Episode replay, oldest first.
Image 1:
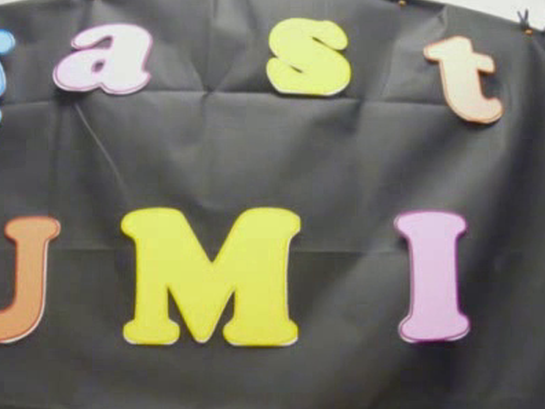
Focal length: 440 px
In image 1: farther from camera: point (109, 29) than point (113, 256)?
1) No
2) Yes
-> 2)
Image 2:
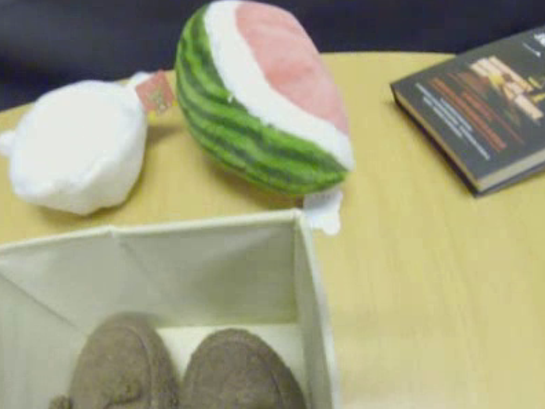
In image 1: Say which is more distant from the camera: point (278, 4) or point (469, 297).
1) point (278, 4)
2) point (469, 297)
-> 1)
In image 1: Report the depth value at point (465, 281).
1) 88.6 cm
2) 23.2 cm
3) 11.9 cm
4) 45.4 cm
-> 1)
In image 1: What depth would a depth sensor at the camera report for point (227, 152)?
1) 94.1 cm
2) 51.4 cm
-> 1)
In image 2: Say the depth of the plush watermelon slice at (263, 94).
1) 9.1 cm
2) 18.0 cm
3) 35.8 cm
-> 3)
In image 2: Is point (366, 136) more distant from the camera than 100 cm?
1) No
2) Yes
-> 1)
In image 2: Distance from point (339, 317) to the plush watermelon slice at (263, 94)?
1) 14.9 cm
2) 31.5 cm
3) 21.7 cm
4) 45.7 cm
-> 3)
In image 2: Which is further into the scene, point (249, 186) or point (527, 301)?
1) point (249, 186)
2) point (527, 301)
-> 1)
